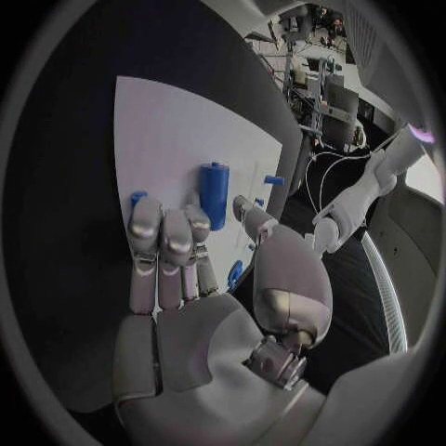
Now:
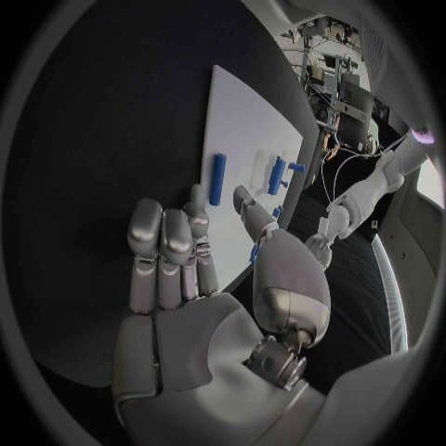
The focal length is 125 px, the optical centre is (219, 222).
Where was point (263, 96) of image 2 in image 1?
[216, 100]
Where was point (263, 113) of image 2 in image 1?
[217, 123]
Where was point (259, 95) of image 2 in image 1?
[209, 99]
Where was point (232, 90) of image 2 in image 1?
[157, 102]
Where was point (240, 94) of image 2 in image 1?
[171, 104]
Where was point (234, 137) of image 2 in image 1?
[169, 164]
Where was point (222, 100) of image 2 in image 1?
[140, 121]
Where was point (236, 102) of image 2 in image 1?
[165, 117]
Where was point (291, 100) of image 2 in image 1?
[263, 103]
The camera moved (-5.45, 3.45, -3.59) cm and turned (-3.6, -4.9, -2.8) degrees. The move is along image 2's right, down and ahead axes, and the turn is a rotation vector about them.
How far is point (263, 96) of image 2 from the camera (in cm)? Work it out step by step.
In image 1: (216, 100)
Lens distortion: too large to triangulate
Depth by eye ≈ 14.7 cm
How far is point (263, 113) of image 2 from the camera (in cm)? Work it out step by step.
In image 1: (217, 123)
Lens distortion: too large to triangulate
Depth by eye ≈ 16.0 cm
